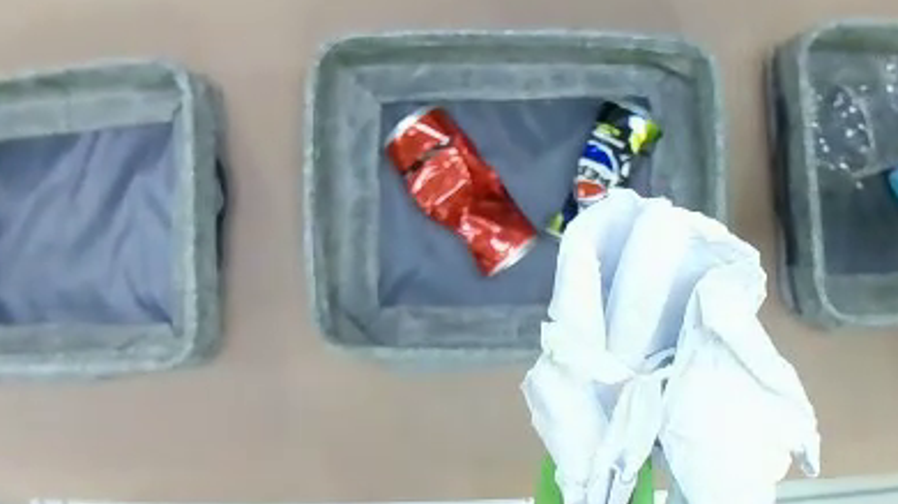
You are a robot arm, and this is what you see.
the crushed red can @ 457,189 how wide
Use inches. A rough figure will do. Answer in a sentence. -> For the crushed red can @ 457,189, the width is 2 inches.
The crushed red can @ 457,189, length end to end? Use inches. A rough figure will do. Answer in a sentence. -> Lengthwise, the crushed red can @ 457,189 comes in at around 5 inches.
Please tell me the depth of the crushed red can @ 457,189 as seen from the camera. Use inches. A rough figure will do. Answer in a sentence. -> The estimated depth of the crushed red can @ 457,189 from the camera is 23 inches.
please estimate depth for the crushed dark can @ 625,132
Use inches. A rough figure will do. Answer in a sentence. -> The distance between the lens and the crushed dark can @ 625,132 is 23 inches.
